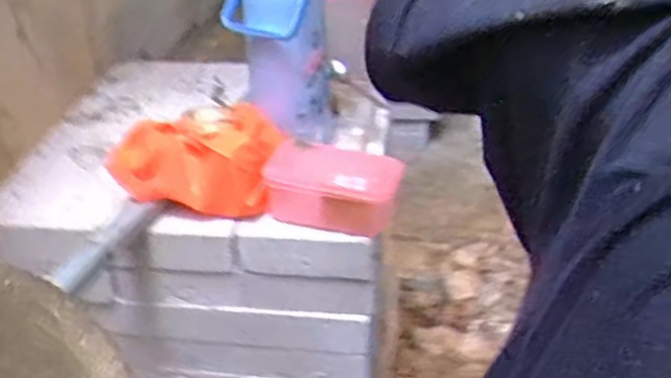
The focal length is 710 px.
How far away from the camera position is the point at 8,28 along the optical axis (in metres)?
2.12

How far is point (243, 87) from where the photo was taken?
1295 millimetres

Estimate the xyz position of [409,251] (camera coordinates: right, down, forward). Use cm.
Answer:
(22.8, 19.1, 216.6)

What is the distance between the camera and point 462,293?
2050 millimetres

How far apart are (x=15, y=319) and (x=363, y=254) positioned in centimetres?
70.5

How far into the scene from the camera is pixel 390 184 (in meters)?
0.97

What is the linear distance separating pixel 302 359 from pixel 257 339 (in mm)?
77

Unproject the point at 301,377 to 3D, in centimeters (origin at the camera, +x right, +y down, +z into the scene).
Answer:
(-5.4, 29.9, 112.0)

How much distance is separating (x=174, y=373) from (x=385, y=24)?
99.3cm

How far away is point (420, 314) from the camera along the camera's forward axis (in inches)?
78.82

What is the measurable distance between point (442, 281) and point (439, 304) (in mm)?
91

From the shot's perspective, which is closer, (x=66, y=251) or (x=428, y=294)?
(x=66, y=251)

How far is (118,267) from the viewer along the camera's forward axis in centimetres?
104.3

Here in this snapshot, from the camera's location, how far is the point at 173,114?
130.5cm

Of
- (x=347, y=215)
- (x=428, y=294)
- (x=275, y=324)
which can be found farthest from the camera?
(x=428, y=294)

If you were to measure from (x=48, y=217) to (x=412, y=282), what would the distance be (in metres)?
1.24

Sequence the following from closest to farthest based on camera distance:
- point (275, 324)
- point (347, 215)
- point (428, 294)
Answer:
point (347, 215), point (275, 324), point (428, 294)

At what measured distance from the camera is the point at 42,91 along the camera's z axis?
2246mm

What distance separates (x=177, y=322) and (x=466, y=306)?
43.93 inches

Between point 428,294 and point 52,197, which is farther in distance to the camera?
point 428,294

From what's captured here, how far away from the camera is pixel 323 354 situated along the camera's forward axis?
108.6cm

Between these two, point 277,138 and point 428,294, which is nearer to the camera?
point 277,138

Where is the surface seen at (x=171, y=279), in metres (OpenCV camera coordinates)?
(-0.244, 0.134, 1.049)
